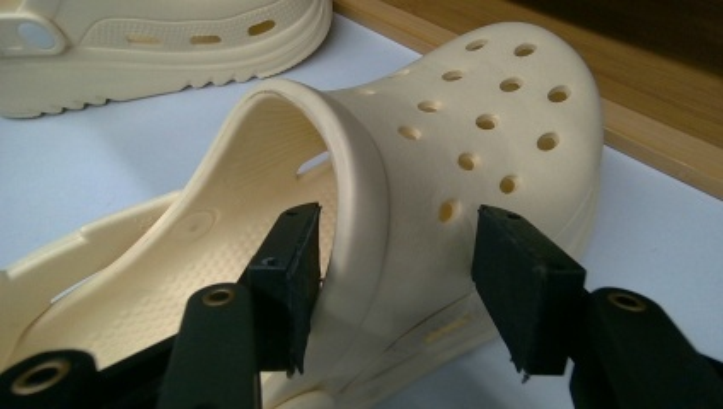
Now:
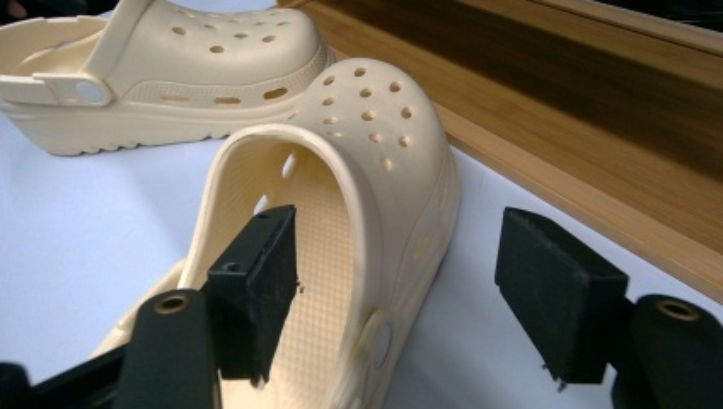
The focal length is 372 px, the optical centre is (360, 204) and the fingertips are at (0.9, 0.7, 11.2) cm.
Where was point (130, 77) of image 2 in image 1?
[84, 15]
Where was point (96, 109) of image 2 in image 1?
[49, 59]
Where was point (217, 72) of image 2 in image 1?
[190, 3]
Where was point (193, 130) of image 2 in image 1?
[170, 79]
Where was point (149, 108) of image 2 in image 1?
[113, 54]
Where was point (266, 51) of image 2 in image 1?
out of view
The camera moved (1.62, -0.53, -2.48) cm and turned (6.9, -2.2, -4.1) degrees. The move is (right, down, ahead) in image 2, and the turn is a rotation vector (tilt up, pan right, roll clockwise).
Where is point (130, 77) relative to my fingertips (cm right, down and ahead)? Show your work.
Match in image 1: (84, 15)
Lens distortion: small
Corrected for the turn = (84, 15) rotated by (-6.9, 2.2, 4.1) degrees = (131, 55)
Shift in y = 55 - 77 = -22 px
Pixels from centre = 55 - 204 = -149 px
Depth = (focal length * move down - pixels from centre * move ahead) / shift = (372 * (-0.53) - (-149) * (-2.48)) / (-22) = (-197.16 - 369.52) / (-22) = -566.68 / (-22) = 25.8 cm
Right of the camera ~ -16.2 cm
Down from the camera ~ -8.9 cm
From the fingertips = (right, down, depth) - fingertips = (-16.2, -8.9, 25.8) - (0.9, 0.7, 11.2) = (-17.1, -9.6, 14.6) cm
Would closing now pinch that exact spot? no
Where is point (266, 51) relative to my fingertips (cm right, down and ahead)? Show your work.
Match in image 1: out of view, so can't triangulate
Depth ~ 25.1 cm
Right of the camera = (x - centre x) * depth / focal length = (266 - 360) * 25.1 / 372 = -6.3 cm
Down from the camera = (y - centre y) * depth / focal length = (51 - 204) * 25.1 / 372 = -10.3 cm
From the fingertips = (right, down, depth) - fingertips = (-6.3, -10.3, 25.1) - (0.9, 0.7, 11.2) = (-7.2, -11.0, 13.9) cm
Would closing now pinch that exact spot? no
